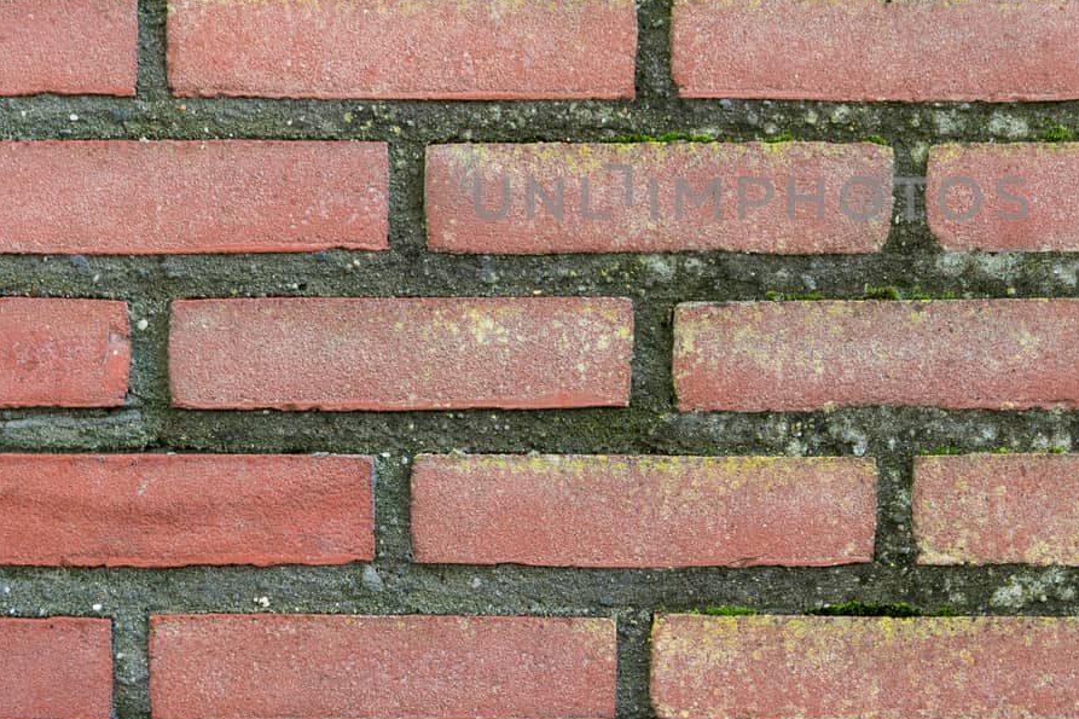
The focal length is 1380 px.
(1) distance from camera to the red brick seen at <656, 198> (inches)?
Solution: 24.6
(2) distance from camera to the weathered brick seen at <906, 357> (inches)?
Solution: 24.7
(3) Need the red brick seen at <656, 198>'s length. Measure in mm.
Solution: 211
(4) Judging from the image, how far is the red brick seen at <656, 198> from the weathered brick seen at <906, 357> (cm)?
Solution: 13.4
